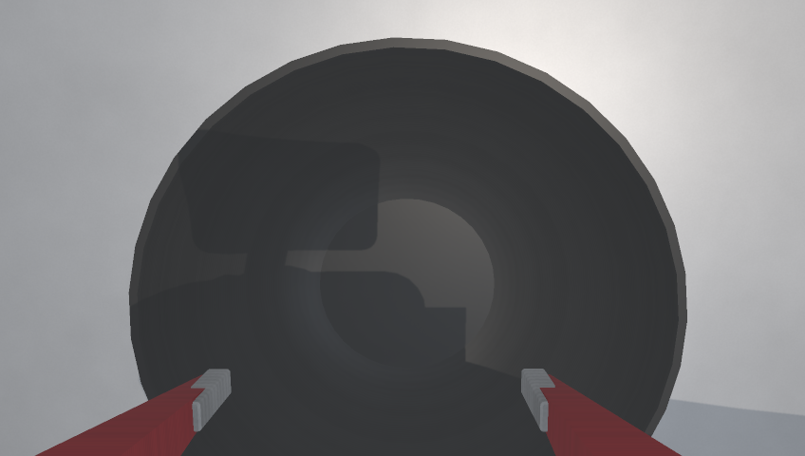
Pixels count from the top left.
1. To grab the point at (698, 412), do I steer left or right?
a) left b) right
b)
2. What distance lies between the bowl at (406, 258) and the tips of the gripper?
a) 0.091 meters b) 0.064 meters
a)
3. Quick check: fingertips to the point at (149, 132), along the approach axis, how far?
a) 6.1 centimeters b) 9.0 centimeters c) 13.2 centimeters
b)
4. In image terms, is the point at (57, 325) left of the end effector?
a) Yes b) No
a)
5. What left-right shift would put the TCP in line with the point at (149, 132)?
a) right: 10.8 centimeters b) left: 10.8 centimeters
b)
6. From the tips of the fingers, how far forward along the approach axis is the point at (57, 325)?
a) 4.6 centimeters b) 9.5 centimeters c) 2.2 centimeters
b)
